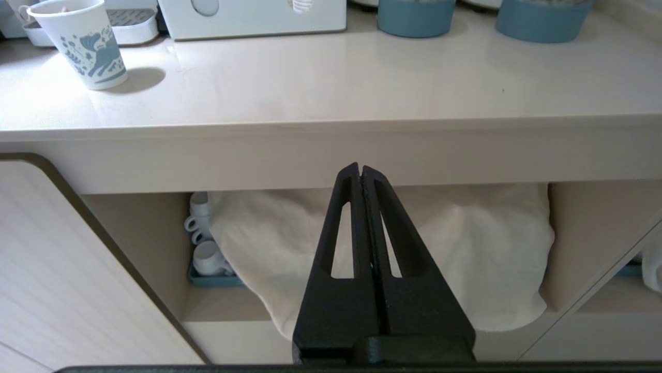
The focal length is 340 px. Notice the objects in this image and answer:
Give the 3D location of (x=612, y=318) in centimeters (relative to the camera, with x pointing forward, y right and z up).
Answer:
(71.9, 60.2, -27.9)

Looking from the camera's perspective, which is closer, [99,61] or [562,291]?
[99,61]

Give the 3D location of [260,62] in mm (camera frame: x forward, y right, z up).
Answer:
(465, -99, 174)

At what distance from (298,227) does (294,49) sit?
0.34m

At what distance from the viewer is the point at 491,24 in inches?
21.73

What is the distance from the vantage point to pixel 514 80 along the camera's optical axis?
0.41 meters

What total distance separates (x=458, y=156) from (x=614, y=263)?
41.6 centimetres

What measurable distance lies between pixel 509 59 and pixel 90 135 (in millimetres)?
524

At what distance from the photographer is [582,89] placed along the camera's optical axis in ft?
1.28

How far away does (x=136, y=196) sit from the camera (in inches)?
22.33

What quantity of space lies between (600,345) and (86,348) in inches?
47.97

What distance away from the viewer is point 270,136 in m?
0.37

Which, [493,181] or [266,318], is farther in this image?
[266,318]

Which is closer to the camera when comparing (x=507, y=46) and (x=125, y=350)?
(x=507, y=46)

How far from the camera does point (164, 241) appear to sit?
65.9 centimetres

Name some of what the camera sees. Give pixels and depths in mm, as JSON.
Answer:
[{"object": "white cloth", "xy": [466, 249], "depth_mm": 653}]

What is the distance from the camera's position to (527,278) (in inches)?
27.43

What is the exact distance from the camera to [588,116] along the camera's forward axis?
0.35 m
